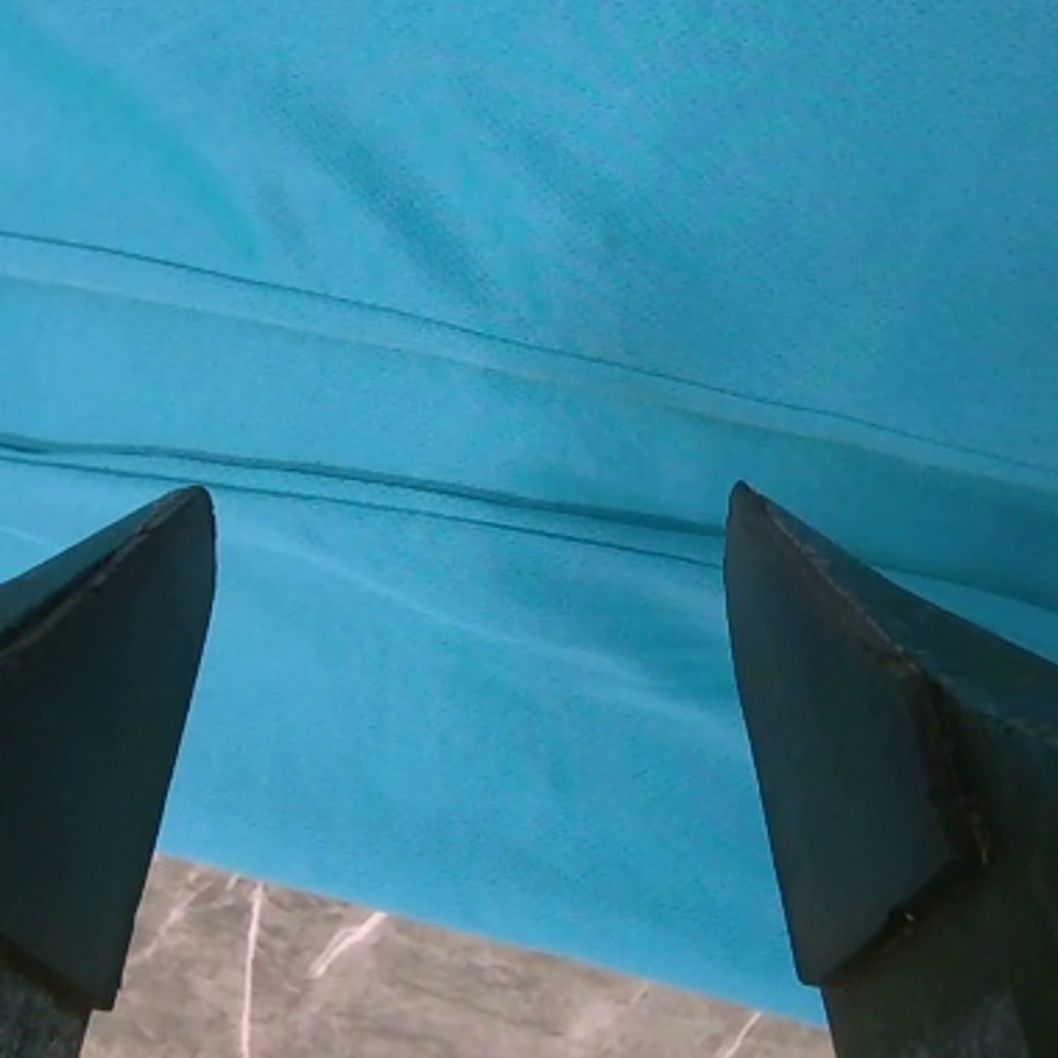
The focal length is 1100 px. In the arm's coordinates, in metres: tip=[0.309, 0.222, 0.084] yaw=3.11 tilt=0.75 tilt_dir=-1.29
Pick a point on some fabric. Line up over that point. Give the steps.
Fabric: pixel (464, 180)
Where the gripper would land: (579, 419)
Error right in the picture ≈ -0.022 m
Error up in the picture ≈ 0.046 m
Picture right, in the arm's axes = (cos(yaw), sin(yaw)) = (cos(3.11), sin(3.11)) = (-1.000, 0.032)
Picture up, in the arm's axes = (-sin(yaw), cos(yaw)) = (-0.032, -1.000)
Move = error right × picture right + error up × picture up = -0.022 × (-1.000, 0.032) + 0.046 × (-0.032, -1.000) = (0.021, -0.047) m
Target = tip + move = (0.309, 0.222) + (0.021, -0.047) = (0.330, 0.175) m
Distance to move = √(0.021² + (-0.047)²) = 0.051 m
Lined up already (within 0.02 m)? 0.051 ≥ 0.02, so no
